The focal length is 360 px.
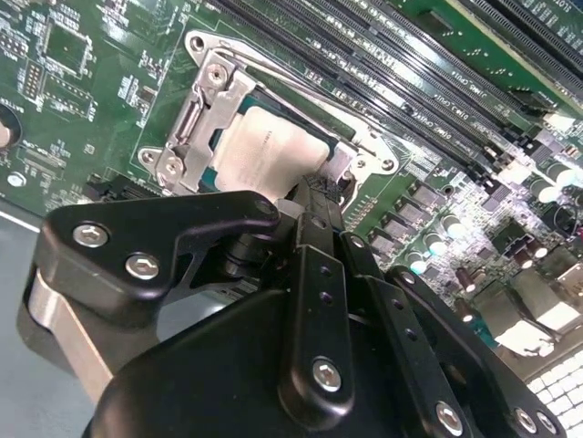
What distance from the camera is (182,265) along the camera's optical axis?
0.310 ft

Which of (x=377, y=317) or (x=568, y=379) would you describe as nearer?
(x=377, y=317)

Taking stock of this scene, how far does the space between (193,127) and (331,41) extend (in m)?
0.07

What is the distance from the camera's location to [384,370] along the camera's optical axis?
77mm

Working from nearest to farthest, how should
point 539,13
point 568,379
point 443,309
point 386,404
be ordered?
point 386,404, point 443,309, point 539,13, point 568,379

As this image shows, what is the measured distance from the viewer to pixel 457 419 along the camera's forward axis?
6.6 cm

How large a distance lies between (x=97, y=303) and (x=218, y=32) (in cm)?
11.4

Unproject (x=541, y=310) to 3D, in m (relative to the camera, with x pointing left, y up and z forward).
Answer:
(-0.119, -0.044, 0.169)

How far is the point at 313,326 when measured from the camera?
71mm

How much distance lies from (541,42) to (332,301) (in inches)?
4.79

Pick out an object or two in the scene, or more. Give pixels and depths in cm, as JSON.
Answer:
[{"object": "cpu cover", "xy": [197, 119], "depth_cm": 15.1}, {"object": "board", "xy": [73, 109], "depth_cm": 15.7}]

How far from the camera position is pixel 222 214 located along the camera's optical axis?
0.10 meters

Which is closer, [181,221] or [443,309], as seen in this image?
[181,221]

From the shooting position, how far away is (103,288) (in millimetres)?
64

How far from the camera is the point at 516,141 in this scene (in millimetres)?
141

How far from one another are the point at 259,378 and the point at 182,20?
0.13 metres

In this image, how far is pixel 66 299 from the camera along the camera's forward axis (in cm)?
6.6

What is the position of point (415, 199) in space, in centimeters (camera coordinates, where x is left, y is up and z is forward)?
(-5.9, 0.8, 16.8)
